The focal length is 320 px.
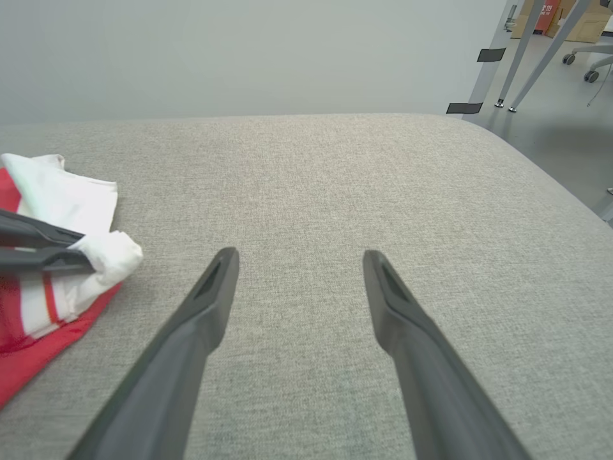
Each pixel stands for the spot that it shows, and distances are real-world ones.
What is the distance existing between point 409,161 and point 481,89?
423mm

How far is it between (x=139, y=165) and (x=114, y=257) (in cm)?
13.8

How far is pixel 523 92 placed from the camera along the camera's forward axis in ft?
4.738

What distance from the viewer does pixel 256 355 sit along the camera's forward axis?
149mm

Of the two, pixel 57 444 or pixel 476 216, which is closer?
pixel 57 444

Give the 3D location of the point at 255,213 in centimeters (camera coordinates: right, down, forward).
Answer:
(-3.6, -1.1, 21.8)

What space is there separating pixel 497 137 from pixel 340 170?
9.27 inches

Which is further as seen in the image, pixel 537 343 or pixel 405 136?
pixel 405 136

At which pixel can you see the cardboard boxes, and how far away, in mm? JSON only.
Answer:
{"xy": [589, 27], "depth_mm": 2448}

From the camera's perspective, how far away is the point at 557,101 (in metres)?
1.581

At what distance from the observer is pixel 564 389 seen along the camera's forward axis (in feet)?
0.495

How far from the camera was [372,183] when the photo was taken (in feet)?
0.849

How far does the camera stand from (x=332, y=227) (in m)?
0.215

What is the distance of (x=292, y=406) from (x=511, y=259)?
0.169 metres

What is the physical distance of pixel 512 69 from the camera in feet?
4.695

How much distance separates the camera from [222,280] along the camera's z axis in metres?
0.090

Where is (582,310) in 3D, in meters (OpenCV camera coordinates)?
(0.161, 0.047, 0.186)

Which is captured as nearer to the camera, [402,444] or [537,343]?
[402,444]
